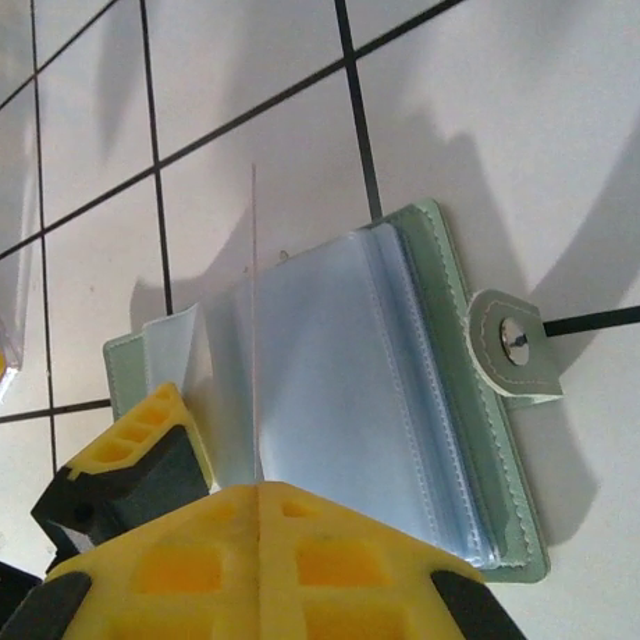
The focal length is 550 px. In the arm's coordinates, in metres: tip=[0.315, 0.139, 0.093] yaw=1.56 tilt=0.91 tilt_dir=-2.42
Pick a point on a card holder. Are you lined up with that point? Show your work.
Card holder: at (356, 376)
Going straight down, the gripper lands at: (429, 470)
Error right in the image ≈ -0.020 m
Error up in the image ≈ 0.026 m
Image right, in the arm's axes = (cos(yaw), sin(yaw)) = (cos(1.56), sin(1.56)) = (0.011, 1.000)
Image up, in the arm's axes = (-sin(yaw), cos(yaw)) = (-1.000, 0.011)
Move = error right · image right + error up · image up = -0.020 · (0.011, 1.000) + 0.026 · (-1.000, 0.011) = (-0.026, -0.020) m
New position = tip + move = (0.315, 0.139) + (-0.026, -0.020) = (0.289, 0.119) m
Distance to move = √((-0.026)² + (-0.020)²) = 0.033 m
Lined up (within 0.02 m)? 0.033 ≥ 0.02, so no
